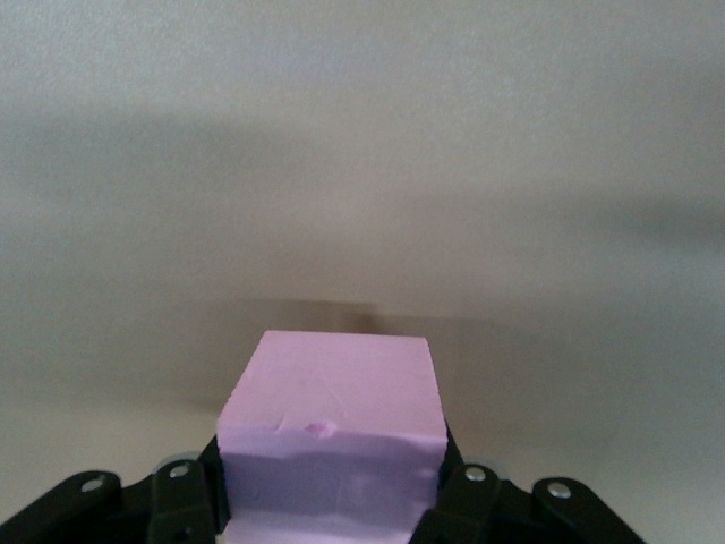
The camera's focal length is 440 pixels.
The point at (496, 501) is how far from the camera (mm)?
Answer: 103 millimeters
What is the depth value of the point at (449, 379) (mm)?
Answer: 229 millimeters
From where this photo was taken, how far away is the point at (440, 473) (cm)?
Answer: 12.1 centimeters
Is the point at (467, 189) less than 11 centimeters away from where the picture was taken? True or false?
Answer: False
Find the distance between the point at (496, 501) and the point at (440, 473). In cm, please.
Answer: 2.1 centimeters
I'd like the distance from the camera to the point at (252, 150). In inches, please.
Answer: 7.4 inches
